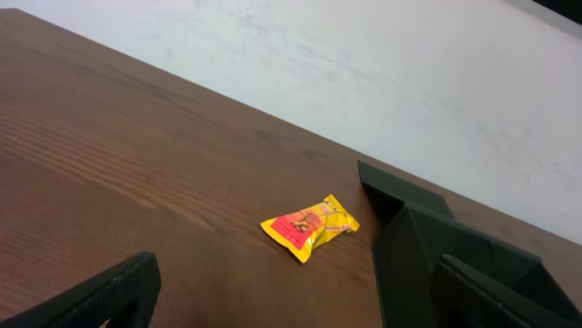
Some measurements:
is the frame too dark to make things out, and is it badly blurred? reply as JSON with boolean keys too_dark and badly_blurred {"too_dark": false, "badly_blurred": false}
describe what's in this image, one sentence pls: A yellow and red packet lies on a brown wood-grain surface next to a dark open container, with a pale wall behind and dark gripper parts at the lower edges.
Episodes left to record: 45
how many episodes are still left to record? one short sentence There are 45 episodes left to record.
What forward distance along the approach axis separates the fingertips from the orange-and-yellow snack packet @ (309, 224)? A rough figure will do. Estimated 20 cm.
